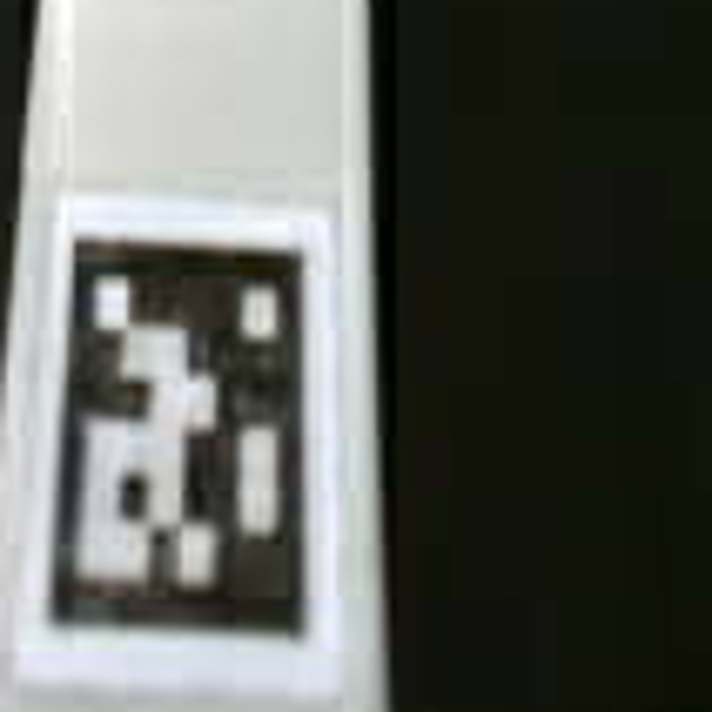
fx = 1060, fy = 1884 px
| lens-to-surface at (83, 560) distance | 75 millimeters |
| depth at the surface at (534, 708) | 110 millimeters |
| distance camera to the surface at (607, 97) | 134 millimeters |
